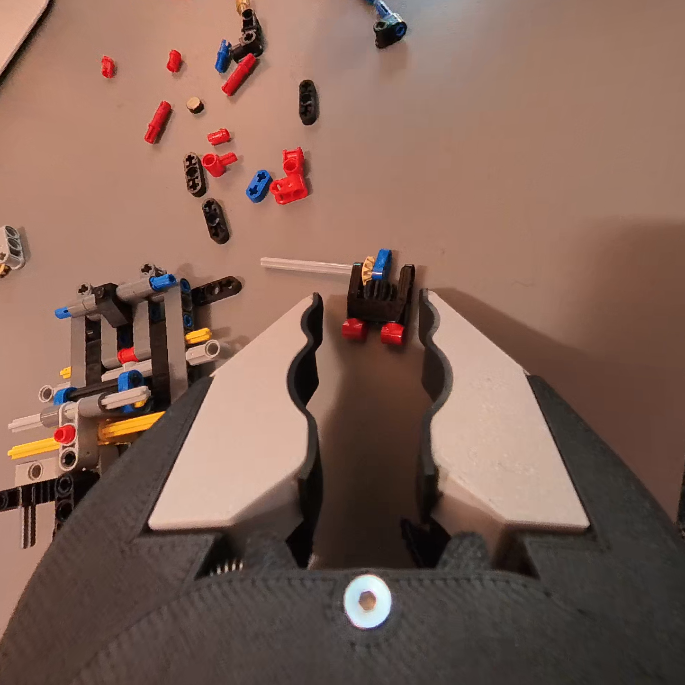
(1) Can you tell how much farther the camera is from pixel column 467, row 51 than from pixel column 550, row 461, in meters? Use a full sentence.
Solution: In this image, pixel column 467, row 51 is behind pixel column 550, row 461 by roughly 0.104 m.
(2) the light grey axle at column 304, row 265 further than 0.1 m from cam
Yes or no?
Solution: Yes
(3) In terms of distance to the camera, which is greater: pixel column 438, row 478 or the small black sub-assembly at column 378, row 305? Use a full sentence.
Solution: Of pixel column 438, row 478 and the small black sub-assembly at column 378, row 305, the more distant from the viewpoint is the small black sub-assembly at column 378, row 305.
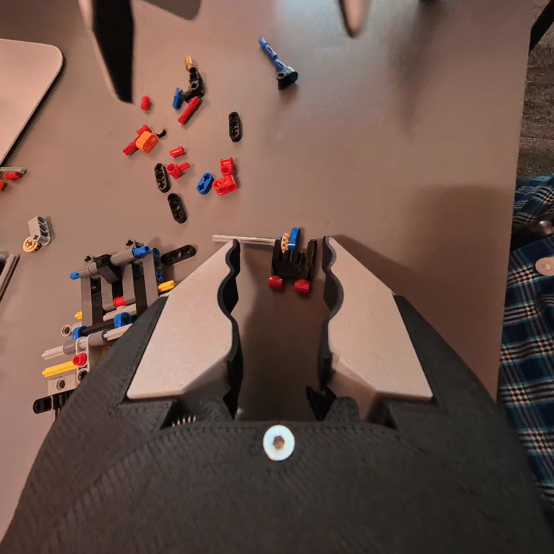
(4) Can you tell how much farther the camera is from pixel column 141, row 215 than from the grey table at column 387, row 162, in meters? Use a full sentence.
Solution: In this image, pixel column 141, row 215 is behind the grey table at column 387, row 162 by roughly 0.026 m.
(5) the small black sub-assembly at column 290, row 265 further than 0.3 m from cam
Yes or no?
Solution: No
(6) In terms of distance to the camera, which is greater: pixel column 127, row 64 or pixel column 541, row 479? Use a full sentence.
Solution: Of pixel column 127, row 64 and pixel column 541, row 479, the more distant from the viewpoint is pixel column 541, row 479.
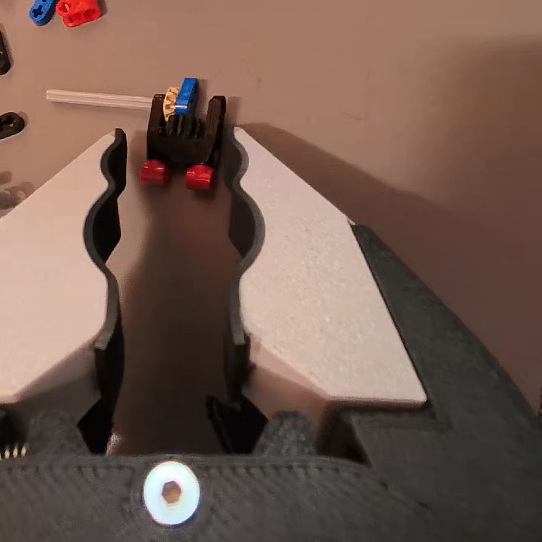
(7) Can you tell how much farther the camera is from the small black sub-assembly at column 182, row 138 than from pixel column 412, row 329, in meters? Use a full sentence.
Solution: In this image, the small black sub-assembly at column 182, row 138 is behind pixel column 412, row 329 by roughly 0.057 m.
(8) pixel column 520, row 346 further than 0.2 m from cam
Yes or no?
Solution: No
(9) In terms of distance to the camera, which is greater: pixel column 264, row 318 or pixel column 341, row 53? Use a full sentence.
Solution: Of pixel column 264, row 318 and pixel column 341, row 53, the more distant from the viewpoint is pixel column 341, row 53.
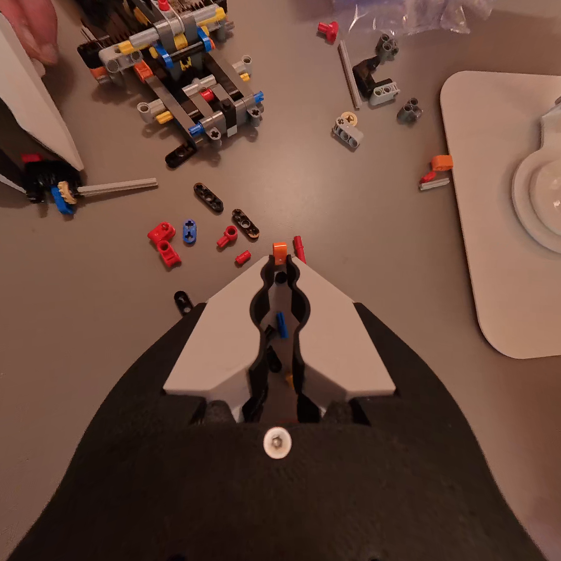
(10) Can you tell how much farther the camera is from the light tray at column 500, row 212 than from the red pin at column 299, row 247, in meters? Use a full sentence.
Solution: In this image, the light tray at column 500, row 212 is behind the red pin at column 299, row 247 by roughly 0.025 m.
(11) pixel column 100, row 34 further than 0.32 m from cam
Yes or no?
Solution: No
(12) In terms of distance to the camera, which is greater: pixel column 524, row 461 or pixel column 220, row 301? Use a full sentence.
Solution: Of pixel column 524, row 461 and pixel column 220, row 301, the more distant from the viewpoint is pixel column 524, row 461.
